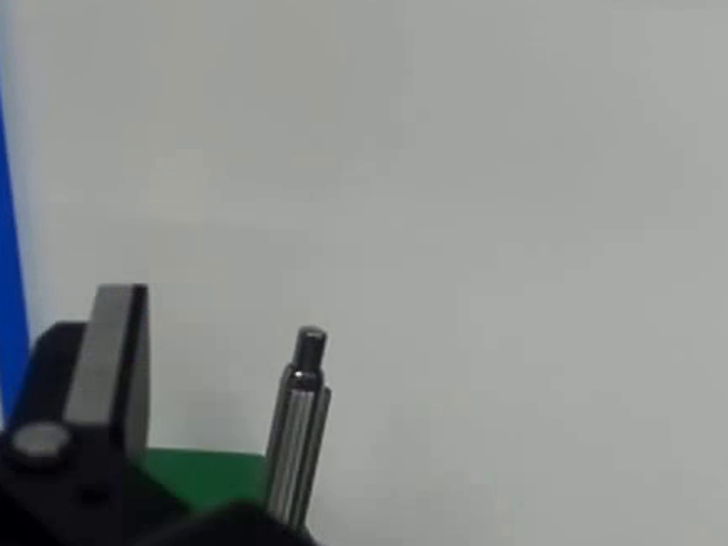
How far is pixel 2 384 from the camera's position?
257mm

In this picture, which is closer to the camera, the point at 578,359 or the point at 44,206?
the point at 44,206

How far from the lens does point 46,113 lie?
24.8 centimetres

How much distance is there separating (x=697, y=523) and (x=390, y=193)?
0.130 metres

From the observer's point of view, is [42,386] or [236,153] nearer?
[42,386]

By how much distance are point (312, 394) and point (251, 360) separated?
60 mm

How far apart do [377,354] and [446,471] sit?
38 mm

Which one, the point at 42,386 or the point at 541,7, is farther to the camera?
the point at 541,7

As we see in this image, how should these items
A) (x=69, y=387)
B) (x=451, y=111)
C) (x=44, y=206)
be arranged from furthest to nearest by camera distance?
1. (x=451, y=111)
2. (x=44, y=206)
3. (x=69, y=387)

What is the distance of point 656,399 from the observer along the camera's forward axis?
31.6 cm

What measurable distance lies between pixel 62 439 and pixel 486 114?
18.7 centimetres

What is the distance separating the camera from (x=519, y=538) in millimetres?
314

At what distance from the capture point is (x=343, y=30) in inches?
10.44

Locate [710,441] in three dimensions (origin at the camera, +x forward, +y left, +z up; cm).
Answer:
(32.4, -9.1, -4.5)

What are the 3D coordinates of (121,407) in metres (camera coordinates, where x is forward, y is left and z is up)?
(0.126, 0.027, -0.015)

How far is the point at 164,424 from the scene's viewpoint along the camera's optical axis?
27.5 centimetres

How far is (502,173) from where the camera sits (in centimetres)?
28.7

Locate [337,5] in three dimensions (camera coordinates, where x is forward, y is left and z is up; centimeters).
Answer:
(26.3, 0.7, 6.2)

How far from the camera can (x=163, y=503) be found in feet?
0.351

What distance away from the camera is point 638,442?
12.50 inches

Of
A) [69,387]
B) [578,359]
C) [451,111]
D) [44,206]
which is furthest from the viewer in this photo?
[578,359]

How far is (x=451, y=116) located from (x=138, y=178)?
0.252 feet

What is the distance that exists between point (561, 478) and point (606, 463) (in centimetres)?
1.3
